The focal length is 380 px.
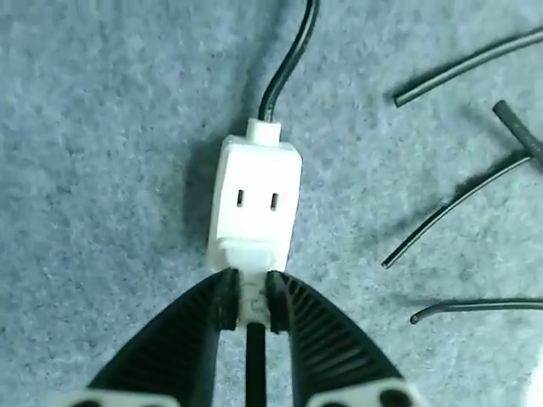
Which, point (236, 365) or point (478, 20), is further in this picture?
point (236, 365)

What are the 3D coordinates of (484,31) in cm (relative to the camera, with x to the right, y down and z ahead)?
(5.3, -4.5, 9.9)

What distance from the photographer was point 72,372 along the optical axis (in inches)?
5.59

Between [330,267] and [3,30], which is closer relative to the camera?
[3,30]

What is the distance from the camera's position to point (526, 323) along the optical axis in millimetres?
141

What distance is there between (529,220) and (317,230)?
67 millimetres

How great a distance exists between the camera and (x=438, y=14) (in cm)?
9.7

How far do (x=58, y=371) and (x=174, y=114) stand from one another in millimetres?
108

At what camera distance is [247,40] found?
98 millimetres

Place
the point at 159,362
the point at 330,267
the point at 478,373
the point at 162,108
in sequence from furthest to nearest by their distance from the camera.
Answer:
the point at 478,373 → the point at 330,267 → the point at 162,108 → the point at 159,362

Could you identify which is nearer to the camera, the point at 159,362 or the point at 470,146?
the point at 159,362

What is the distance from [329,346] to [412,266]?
50 mm

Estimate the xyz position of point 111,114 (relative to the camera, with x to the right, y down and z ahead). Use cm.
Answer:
(-4.6, -2.5, 10.6)

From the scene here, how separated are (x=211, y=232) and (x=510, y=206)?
0.302 feet

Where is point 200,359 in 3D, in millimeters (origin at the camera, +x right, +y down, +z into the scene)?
(-18, 35, 86)

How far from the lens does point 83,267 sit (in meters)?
0.125

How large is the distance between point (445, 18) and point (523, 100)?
1.25 inches

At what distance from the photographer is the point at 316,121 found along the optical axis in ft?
0.349

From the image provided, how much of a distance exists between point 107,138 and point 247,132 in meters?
0.040

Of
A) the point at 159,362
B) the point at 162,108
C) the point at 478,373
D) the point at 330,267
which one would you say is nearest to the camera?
the point at 159,362

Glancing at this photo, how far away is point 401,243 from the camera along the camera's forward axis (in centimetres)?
12.3

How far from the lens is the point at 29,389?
0.476 ft

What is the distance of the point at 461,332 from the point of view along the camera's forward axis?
0.459 feet
